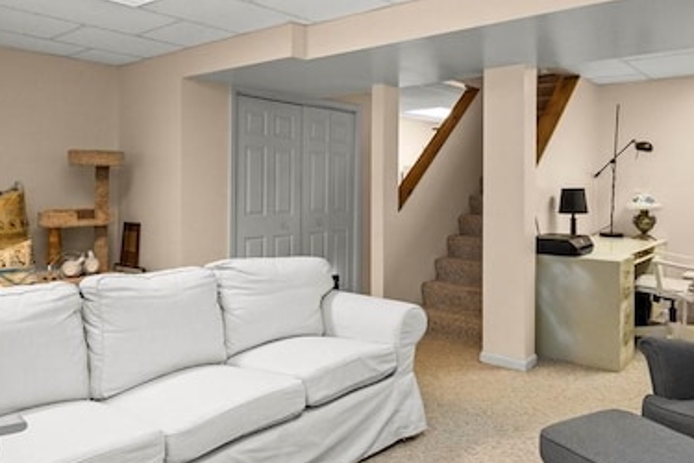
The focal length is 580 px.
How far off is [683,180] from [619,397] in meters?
2.76

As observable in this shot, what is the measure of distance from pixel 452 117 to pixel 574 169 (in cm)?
130

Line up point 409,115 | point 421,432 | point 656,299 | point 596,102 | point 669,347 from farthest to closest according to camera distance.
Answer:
1. point 409,115
2. point 596,102
3. point 656,299
4. point 421,432
5. point 669,347

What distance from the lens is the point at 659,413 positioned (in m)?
2.20

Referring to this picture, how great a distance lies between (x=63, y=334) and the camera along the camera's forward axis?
7.68ft

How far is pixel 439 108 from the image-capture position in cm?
751

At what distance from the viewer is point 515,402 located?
3.47 m

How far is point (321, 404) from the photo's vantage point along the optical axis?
2604 millimetres

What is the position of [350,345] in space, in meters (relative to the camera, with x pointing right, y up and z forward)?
(0.03, -0.55, 2.93)

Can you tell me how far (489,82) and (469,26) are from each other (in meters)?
1.04

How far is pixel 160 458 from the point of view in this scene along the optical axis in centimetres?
203

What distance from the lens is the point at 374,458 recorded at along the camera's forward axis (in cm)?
282

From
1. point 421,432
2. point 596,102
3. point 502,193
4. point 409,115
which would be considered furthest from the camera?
point 409,115

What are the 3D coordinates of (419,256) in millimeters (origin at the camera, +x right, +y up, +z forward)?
(668, -217, 5319)

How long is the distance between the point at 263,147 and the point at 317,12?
1.91m

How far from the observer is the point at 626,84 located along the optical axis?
5577mm

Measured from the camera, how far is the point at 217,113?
4845 mm

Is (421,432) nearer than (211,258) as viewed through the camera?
Yes

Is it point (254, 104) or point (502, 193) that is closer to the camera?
point (502, 193)

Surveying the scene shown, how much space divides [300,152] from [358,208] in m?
0.95

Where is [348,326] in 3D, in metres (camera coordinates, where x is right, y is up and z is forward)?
(0.02, -0.50, 3.17)

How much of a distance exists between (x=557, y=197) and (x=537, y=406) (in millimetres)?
2395

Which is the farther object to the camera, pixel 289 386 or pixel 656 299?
pixel 656 299
